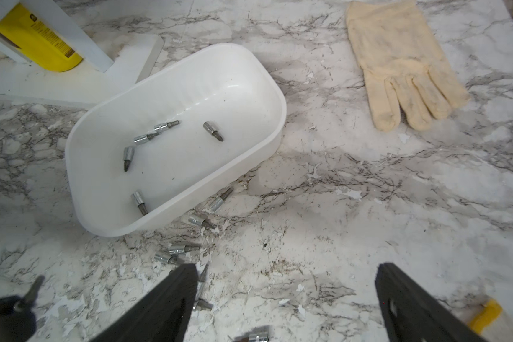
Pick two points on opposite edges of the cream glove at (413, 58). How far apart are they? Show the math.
True span ≈ 12.9 cm
Endpoints: (363, 73), (441, 50)
Span in pixels = √((441 - 363)² + (73 - 50)²) = 81 px
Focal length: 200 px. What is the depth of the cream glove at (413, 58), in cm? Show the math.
Depth = focal length × true span / span in pixels = 200 × 12.9 / 81 = 31.9 cm
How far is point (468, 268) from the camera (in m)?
0.216
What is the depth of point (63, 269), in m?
0.241
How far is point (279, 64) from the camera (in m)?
0.336
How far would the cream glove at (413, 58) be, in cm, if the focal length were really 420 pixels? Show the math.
Depth = focal length × true span / span in pixels = 420 × 12.9 / 81 = 66.9 cm
